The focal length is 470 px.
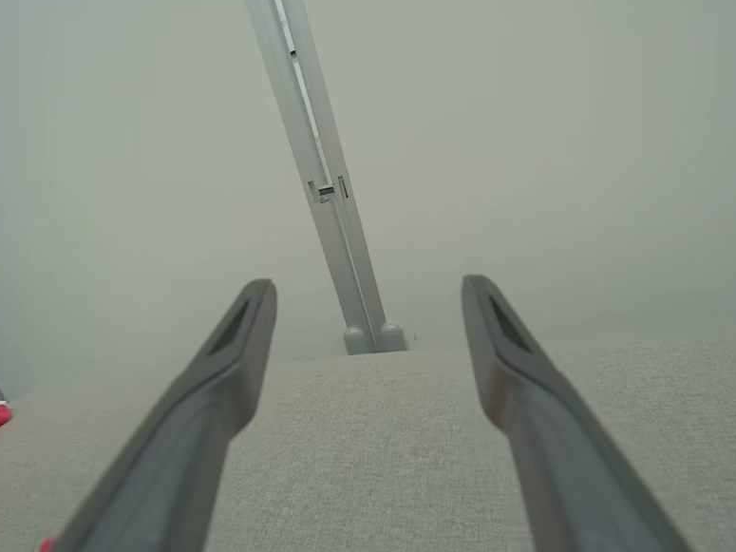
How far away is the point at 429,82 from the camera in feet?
2.050

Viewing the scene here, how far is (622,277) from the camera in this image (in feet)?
2.201

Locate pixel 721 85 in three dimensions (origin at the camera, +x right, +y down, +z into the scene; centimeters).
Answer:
(41.9, -22.6, 54.6)

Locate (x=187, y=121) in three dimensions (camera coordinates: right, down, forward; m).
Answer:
(-0.291, -0.250, 0.734)

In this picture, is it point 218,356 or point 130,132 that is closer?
point 218,356

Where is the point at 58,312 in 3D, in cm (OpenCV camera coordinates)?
(-67.0, 7.9, 98.9)

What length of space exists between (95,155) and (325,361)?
1.984 ft

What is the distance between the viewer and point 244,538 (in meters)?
0.308

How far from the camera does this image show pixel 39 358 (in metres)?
1.068

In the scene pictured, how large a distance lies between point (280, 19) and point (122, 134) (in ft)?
1.135

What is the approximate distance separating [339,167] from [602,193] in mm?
369

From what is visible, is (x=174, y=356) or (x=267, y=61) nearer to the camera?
(x=267, y=61)

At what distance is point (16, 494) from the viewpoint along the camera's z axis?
408mm

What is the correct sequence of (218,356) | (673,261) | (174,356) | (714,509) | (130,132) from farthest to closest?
1. (174,356)
2. (130,132)
3. (673,261)
4. (714,509)
5. (218,356)

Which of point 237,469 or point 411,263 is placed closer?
point 237,469

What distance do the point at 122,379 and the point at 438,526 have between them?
0.461 m

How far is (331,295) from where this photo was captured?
80.8cm

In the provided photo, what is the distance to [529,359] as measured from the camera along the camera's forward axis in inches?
3.45

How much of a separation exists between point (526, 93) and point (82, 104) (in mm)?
717

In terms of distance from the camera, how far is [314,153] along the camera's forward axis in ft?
2.323

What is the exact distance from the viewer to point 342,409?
1.350 feet

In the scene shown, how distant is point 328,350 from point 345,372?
1.267 ft

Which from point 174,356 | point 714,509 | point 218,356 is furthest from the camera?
point 174,356
